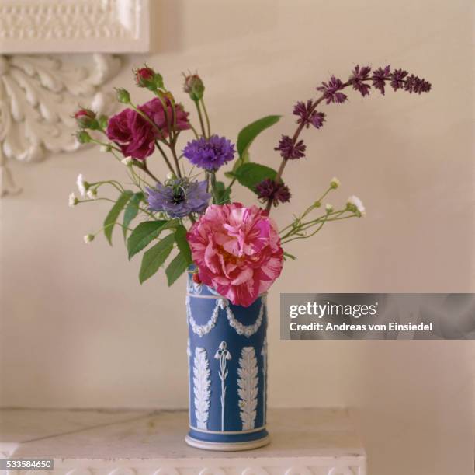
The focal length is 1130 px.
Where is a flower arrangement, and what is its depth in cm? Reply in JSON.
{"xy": [206, 196], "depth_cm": 100.8}
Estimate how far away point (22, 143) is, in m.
1.204
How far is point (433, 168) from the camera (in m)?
1.178
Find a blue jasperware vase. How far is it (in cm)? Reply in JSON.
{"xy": [226, 371], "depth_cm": 103.1}
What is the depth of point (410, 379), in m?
1.183
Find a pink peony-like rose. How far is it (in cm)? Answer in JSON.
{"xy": [236, 251], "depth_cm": 96.3}
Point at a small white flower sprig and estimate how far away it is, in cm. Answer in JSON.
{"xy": [93, 197], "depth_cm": 104.3}
